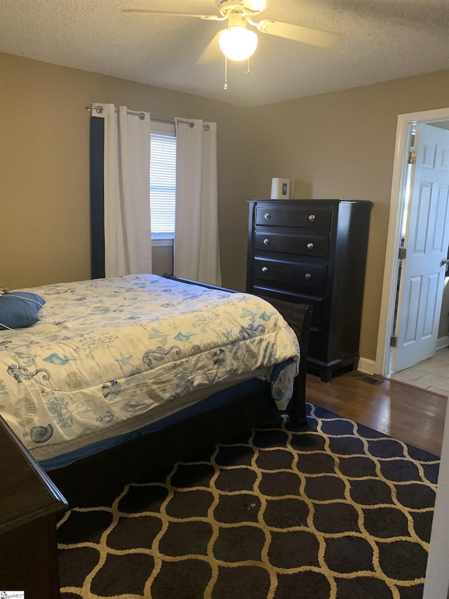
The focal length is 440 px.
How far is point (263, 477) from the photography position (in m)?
2.26

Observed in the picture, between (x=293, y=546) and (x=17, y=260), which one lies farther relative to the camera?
(x=17, y=260)

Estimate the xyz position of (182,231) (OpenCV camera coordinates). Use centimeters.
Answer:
(-40, -64, 413)

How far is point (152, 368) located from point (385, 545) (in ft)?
4.03

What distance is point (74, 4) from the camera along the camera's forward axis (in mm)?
2225

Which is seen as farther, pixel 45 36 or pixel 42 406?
pixel 45 36

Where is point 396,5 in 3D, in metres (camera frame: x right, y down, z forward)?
(0.83, -1.42, 2.12)

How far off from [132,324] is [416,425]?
2018 millimetres

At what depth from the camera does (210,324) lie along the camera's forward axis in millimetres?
2221

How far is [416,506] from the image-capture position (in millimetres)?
2068

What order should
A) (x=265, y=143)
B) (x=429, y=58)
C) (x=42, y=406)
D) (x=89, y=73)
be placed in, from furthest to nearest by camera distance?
(x=265, y=143), (x=89, y=73), (x=429, y=58), (x=42, y=406)

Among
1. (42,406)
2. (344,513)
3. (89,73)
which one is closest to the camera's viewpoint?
(42,406)

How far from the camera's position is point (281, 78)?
3.44m

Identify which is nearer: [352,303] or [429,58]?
[429,58]

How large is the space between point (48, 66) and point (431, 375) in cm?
394

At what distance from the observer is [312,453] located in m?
2.50

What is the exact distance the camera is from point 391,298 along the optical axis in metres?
3.60

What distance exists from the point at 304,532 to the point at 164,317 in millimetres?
1155

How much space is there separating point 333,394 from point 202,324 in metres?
1.60

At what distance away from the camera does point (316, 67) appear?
313 cm

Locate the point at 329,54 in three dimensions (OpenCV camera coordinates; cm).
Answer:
(68, -160, 286)

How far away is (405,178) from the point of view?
3.45 metres

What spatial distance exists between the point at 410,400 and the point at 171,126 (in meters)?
3.05
